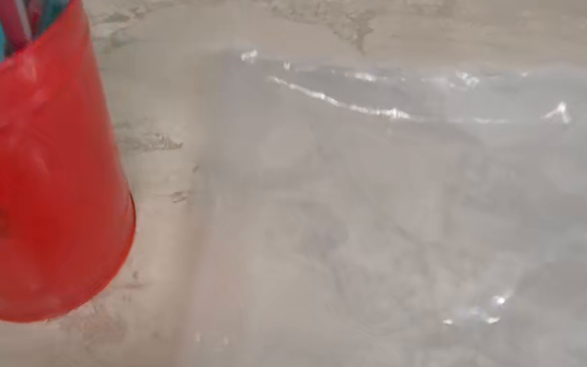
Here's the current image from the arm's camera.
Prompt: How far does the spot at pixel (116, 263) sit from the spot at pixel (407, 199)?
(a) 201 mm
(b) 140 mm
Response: b

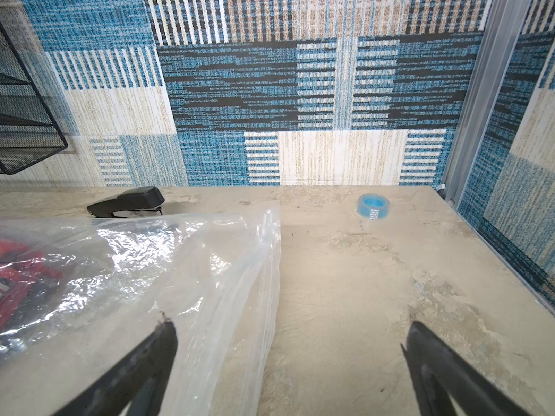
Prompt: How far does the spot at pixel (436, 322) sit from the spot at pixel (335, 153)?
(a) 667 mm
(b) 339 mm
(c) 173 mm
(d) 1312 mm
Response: b

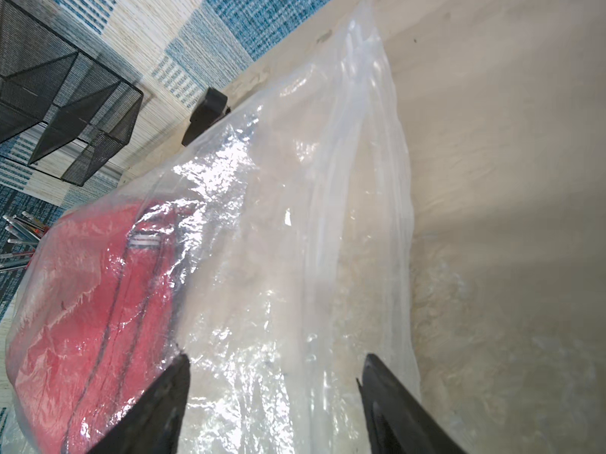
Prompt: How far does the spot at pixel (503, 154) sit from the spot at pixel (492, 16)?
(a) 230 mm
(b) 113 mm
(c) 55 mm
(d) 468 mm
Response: b

